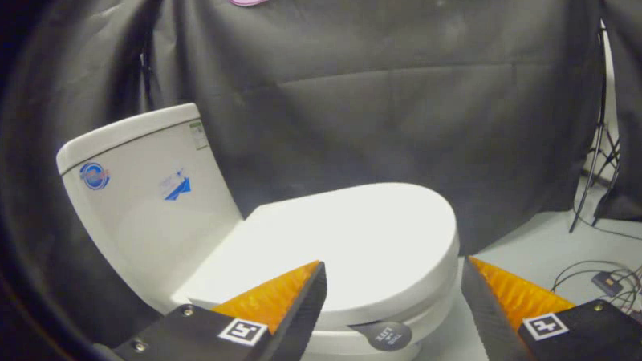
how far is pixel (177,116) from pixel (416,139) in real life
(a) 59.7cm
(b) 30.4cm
a
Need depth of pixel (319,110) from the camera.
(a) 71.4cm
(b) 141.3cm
a
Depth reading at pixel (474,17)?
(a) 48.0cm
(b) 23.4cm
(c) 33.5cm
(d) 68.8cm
a
